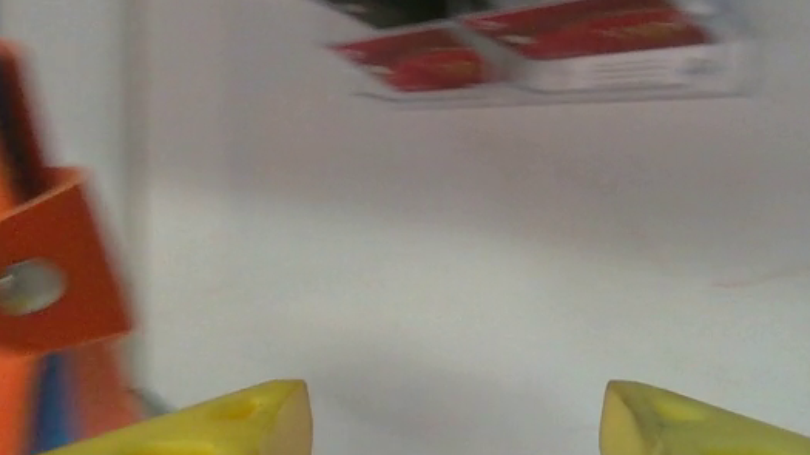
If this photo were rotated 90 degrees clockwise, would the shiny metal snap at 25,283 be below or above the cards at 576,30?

above

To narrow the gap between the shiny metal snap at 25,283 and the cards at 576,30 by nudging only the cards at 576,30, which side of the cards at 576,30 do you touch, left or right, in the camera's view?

right

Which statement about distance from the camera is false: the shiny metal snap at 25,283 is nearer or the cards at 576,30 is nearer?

the cards is nearer

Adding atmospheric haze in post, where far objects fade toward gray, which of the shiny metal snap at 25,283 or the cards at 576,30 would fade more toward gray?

the cards

